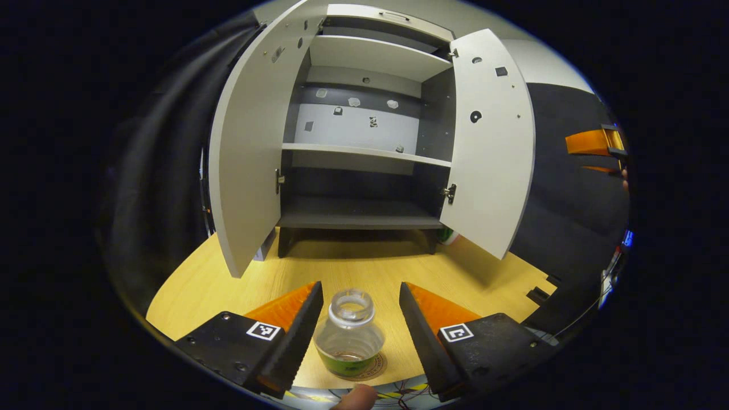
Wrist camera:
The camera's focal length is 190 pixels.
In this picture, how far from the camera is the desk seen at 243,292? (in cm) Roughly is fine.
approximately 28cm
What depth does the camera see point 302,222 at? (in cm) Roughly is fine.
approximately 43cm
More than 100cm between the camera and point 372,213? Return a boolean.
false
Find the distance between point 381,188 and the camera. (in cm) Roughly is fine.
approximately 71cm
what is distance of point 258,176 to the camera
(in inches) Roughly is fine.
approximately 10in
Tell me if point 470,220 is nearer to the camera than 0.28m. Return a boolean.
false
